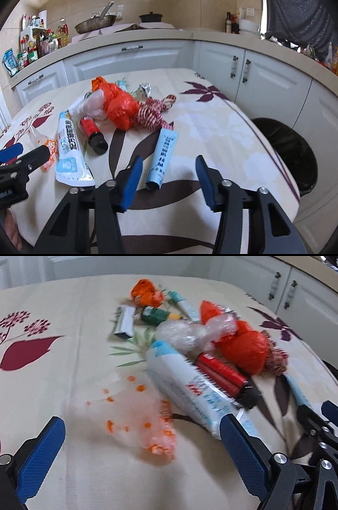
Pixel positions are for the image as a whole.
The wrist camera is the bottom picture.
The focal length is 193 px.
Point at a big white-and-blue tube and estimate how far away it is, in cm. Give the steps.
Location: (189, 393)
Edges: (185, 412), (211, 383)
Size in the image = sqrt((211 - 185)^2 + (412 - 383)^2) = 39 px
True size: about 3.1 cm
Depth = focal length * true size / size in the image = 193 * 3.1 / 39 = 15.3 cm
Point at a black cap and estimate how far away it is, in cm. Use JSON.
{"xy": [248, 397], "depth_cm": 14.9}
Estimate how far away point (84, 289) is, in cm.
34.5
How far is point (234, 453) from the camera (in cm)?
9.1
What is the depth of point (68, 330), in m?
0.23
